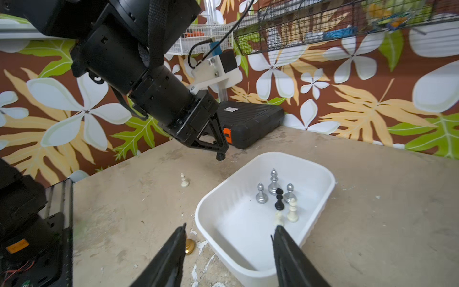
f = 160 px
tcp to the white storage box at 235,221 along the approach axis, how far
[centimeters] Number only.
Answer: 15.6
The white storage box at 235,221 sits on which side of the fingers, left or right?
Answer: right
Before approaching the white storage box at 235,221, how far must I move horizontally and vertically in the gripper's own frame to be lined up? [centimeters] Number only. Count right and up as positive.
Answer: (1.1, -18.2)
